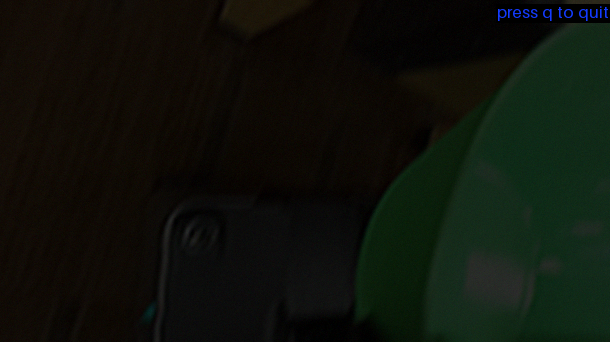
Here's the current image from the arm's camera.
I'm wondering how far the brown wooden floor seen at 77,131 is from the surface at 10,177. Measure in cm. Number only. 15
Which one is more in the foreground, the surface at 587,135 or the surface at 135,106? surface at 587,135
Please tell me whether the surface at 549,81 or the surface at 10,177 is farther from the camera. surface at 10,177
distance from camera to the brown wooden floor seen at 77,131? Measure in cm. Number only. 82
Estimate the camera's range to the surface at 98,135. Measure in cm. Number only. 84
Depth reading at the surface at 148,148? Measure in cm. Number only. 88
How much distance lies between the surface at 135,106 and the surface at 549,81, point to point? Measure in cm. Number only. 85
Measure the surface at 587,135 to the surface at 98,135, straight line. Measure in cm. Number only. 88
